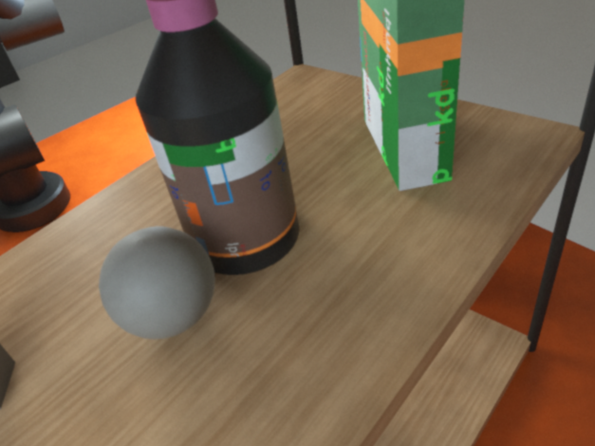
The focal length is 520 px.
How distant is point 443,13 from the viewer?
26.9 cm

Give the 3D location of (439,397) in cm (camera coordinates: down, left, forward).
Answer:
(16.2, -13.3, 48.9)

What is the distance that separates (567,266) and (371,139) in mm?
352

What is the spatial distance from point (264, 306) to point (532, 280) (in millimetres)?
425

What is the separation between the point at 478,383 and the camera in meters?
0.494

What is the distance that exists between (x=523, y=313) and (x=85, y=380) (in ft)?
1.515

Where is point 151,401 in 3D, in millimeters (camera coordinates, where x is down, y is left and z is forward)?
(85, 69, 248)

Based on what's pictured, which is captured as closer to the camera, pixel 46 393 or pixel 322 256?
pixel 46 393

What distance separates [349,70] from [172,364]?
2.374 metres

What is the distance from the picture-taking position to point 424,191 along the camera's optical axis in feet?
1.109

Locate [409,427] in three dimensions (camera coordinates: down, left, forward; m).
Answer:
(0.183, -0.100, 0.471)

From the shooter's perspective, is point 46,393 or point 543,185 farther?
point 543,185

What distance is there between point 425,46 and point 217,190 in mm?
134

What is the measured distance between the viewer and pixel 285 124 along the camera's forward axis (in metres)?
0.425

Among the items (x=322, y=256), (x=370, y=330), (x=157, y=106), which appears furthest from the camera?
(x=322, y=256)

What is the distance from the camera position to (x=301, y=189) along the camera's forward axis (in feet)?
1.172

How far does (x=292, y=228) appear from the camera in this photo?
12.19 inches

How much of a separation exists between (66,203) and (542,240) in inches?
27.14

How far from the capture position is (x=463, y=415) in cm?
47.3

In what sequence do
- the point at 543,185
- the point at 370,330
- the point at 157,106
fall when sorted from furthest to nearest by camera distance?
the point at 543,185, the point at 370,330, the point at 157,106

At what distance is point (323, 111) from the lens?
1.420 feet

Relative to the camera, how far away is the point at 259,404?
0.239 meters
